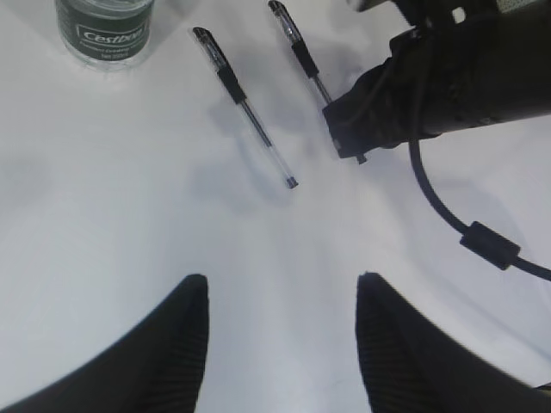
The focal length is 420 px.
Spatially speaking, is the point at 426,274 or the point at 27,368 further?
the point at 426,274

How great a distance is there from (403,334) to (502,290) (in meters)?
0.388

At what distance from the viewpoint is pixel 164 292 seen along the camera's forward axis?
11.94 inches

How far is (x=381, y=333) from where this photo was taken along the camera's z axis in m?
0.095

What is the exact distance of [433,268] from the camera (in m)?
0.390

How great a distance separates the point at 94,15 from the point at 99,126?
8.9cm

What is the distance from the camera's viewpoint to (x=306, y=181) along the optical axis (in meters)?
0.359

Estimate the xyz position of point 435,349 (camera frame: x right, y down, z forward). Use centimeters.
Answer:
(3.0, 2.9, 8.0)

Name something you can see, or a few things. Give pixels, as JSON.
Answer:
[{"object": "black cable", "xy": [469, 237]}]

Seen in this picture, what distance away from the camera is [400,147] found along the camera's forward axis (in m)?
0.401

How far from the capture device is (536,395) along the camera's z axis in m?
0.065

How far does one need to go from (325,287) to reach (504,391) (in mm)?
287

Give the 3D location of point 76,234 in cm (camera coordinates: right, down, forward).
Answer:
(-13.6, 2.8, 29.0)

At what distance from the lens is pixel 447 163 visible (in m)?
0.418

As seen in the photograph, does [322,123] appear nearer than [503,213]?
Yes

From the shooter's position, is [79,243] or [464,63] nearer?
[464,63]

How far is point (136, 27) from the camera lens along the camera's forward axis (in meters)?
0.266
